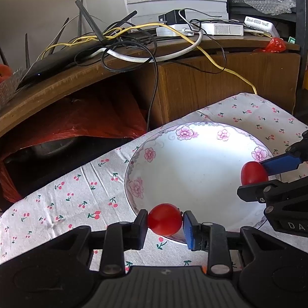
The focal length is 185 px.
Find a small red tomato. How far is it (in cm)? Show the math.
Position in the image: (165, 219)
Opposite edges: (164, 236), (165, 203)
Size in the image = sqrt((165 - 164)**2 + (236 - 203)**2) = 33 px
Actual size ~ 2.6 cm
Distance = focal length * actual size / size in the image = 185 * 2.6 / 33 = 14.6 cm
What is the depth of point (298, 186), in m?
0.100
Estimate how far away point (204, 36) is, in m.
0.279
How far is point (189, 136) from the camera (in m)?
0.266
